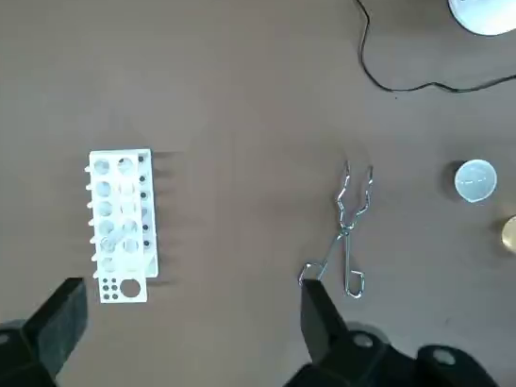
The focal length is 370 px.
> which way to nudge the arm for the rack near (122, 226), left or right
Left, that's it.
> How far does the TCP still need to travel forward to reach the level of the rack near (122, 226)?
I'd say 36.4 centimeters.
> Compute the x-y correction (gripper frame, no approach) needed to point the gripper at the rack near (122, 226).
Move 13.3 centimeters left and 8.4 centimeters down.
